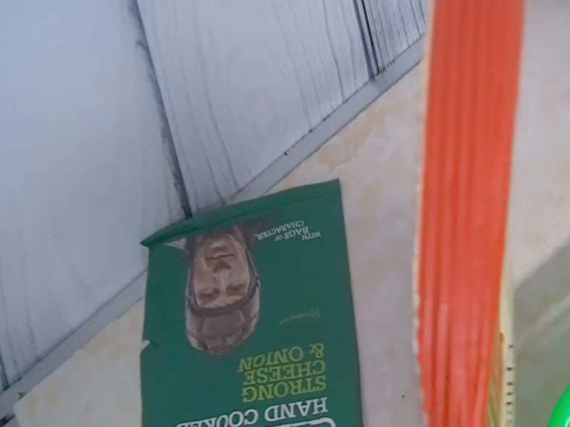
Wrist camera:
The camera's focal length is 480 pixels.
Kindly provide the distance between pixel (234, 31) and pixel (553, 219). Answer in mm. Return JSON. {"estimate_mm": 275}
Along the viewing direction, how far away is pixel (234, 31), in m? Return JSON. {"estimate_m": 0.404}
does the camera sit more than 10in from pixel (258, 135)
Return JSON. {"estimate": true}
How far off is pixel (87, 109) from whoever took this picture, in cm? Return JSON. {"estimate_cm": 39.8}
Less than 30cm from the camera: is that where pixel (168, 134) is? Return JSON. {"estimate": false}
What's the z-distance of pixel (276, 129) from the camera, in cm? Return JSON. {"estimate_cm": 47.7}
